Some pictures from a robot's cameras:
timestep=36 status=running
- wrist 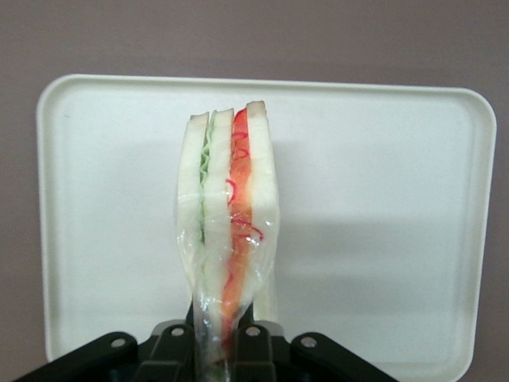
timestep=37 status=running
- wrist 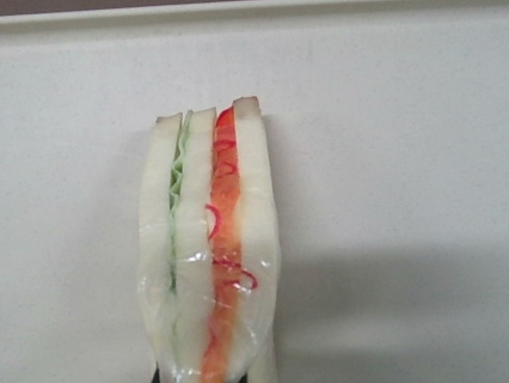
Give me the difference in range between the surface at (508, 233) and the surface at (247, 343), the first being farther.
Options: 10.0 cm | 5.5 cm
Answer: 10.0 cm
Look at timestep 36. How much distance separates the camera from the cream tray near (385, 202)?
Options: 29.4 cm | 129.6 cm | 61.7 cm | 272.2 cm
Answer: 29.4 cm
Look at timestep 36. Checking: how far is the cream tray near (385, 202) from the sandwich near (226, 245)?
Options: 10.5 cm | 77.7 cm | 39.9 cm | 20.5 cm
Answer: 20.5 cm
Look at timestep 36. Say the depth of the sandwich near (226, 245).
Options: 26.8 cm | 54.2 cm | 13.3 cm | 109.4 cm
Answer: 13.3 cm
